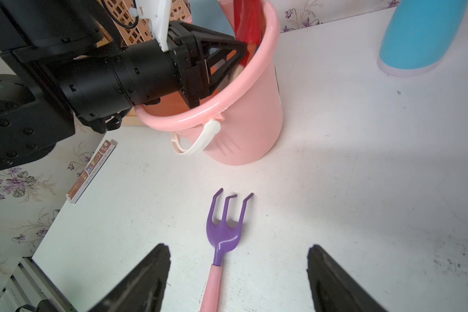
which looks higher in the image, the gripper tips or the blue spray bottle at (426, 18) The blue spray bottle at (426, 18).
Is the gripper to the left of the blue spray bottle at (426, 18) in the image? Yes
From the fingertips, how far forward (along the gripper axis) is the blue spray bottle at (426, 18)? Approx. 232 mm.
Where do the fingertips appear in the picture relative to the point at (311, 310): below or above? Above.
